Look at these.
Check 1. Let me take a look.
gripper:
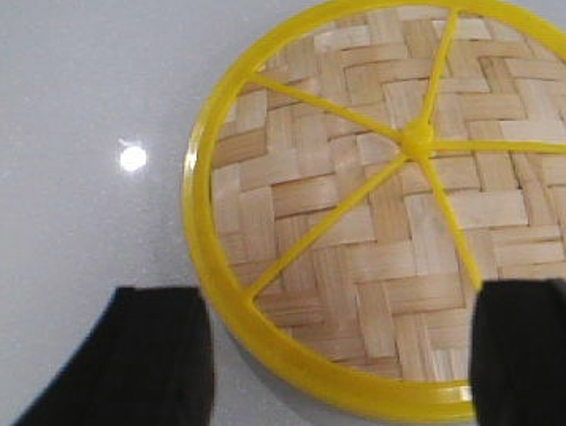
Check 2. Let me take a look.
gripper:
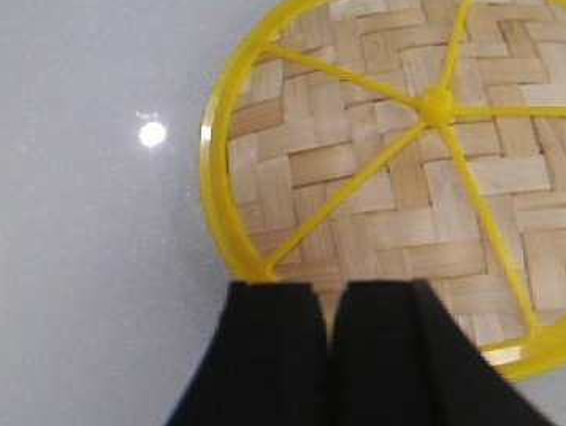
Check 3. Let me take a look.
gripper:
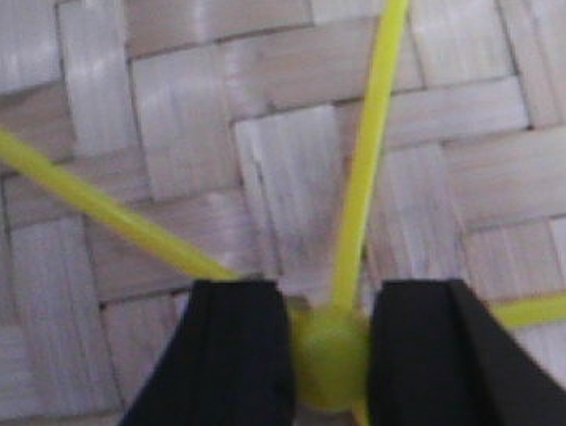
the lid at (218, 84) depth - 13.7 cm
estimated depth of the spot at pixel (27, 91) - 14.3 cm
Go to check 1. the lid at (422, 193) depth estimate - 33.9 cm
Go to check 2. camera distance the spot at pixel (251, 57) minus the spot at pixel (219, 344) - 28.2 cm
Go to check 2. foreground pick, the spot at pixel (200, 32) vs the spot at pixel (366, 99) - the spot at pixel (366, 99)
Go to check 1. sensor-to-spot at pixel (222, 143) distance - 37.9 cm
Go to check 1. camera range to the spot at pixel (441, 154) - 34.4 cm
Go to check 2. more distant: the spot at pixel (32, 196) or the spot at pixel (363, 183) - the spot at pixel (32, 196)
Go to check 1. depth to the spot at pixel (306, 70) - 38.5 cm
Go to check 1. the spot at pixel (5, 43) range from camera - 44.2 cm
